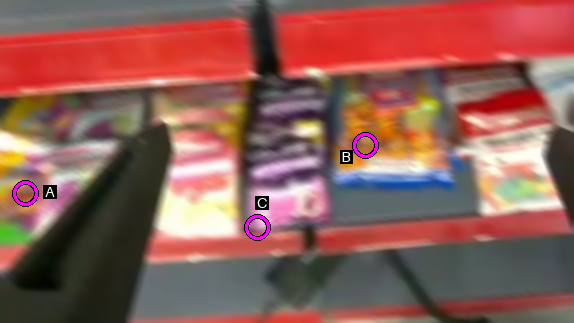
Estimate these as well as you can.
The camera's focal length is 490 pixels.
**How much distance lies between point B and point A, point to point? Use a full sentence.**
Between point B and point A, the distance is 49.4 cm.

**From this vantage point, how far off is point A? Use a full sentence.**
The range from the camera to point A is 73.7 cm.

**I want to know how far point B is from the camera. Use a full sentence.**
The image puts point B at a depth of 66.2 cm.

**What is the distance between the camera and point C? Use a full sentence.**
Measured from the camera, point C is 66.1 cm away.

